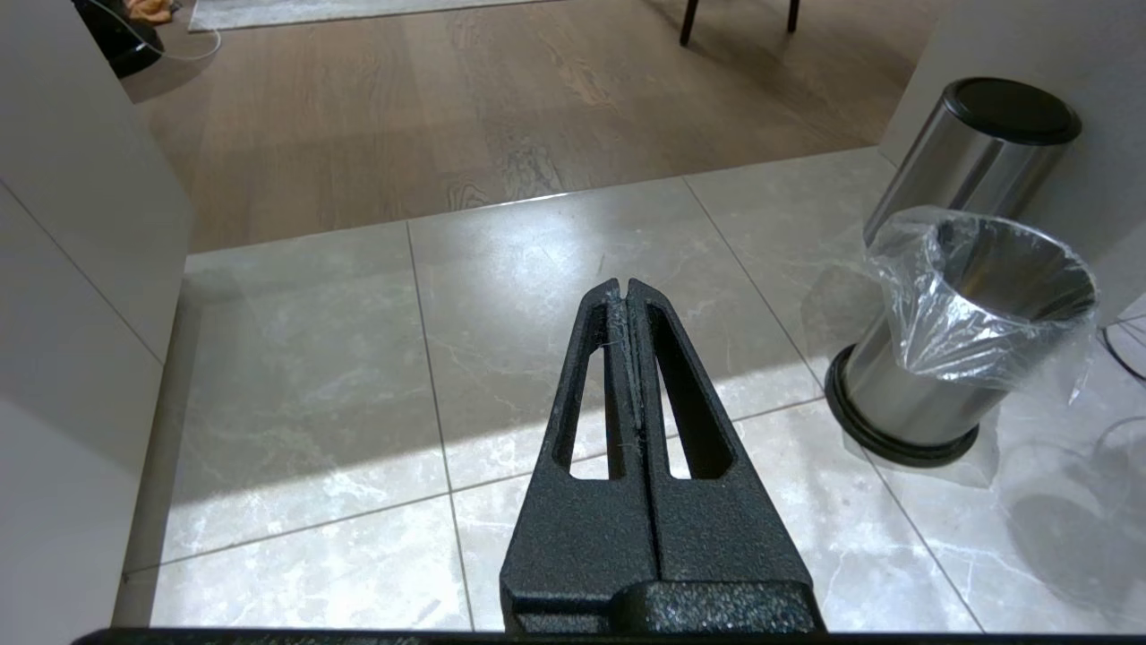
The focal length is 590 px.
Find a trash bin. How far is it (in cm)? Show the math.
Location: (988, 285)
Opposite edges: (923, 465), (1004, 219)
Size in the image = √((1004 − 923)² + (465 − 219)²) = 259 px
Physical size ≈ 36.5 cm
Distance = focal length × physical size ÷ size in the image = 590 × 36.5 ÷ 259 = 83.1 cm
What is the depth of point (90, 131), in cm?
75.8
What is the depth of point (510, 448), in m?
0.881
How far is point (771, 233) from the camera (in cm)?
122.1
